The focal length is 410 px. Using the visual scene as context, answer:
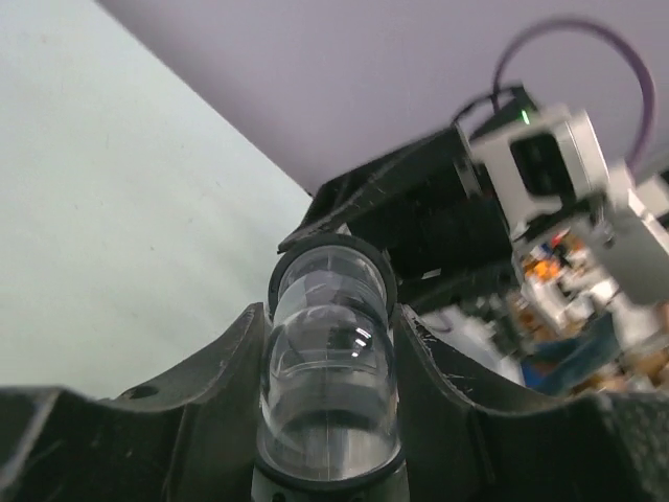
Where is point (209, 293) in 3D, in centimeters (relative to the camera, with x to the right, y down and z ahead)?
(-14.8, 4.5, 48.2)

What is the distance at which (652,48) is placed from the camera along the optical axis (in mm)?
625

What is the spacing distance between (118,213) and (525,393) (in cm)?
47.9

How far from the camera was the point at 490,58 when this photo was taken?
66.4 cm

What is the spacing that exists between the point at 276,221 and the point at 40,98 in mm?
333

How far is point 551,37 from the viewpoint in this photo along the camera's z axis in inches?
25.01

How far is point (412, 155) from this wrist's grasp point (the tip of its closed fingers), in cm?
11.9

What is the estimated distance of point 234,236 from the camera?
0.566 metres

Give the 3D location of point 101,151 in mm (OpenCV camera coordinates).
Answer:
(-280, -125, 488)

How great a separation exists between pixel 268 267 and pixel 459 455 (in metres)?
0.526

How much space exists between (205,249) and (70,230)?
15.0cm

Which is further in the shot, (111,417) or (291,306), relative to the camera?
(291,306)

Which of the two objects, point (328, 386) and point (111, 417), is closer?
point (111, 417)

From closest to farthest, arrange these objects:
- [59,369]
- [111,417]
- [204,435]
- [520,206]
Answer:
[111,417] < [204,435] < [520,206] < [59,369]

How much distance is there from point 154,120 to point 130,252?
240 millimetres

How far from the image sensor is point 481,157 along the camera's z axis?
0.788 feet

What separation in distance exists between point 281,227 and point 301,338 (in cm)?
51.9

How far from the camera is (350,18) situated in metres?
0.664

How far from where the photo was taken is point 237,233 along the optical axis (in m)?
0.574

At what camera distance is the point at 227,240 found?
1.812 feet

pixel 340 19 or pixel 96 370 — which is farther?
pixel 340 19

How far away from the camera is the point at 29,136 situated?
431 mm

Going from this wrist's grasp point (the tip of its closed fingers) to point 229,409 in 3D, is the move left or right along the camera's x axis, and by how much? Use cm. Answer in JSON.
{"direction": "left", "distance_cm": 2.0}

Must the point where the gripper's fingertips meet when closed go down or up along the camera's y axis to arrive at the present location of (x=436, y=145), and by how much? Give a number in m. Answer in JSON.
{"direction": "up", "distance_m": 0.080}

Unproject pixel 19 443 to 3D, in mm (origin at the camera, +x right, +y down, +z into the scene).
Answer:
(-26, 16, 34)

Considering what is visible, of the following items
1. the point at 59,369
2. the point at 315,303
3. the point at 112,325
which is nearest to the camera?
the point at 315,303

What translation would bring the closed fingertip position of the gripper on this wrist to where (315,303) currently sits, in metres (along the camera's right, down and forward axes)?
(-0.006, 0.001, 0.006)
